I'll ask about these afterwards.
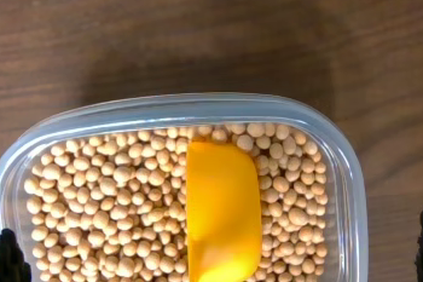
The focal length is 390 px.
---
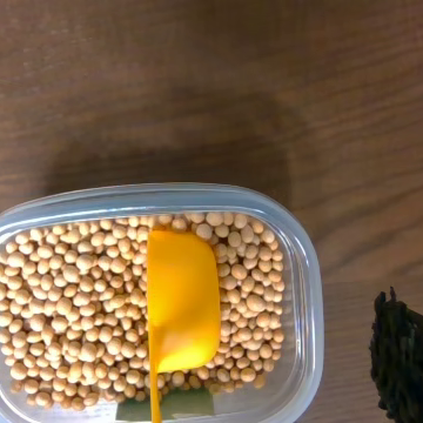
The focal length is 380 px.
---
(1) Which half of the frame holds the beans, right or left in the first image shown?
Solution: Left
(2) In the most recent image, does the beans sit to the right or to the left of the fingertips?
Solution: Left
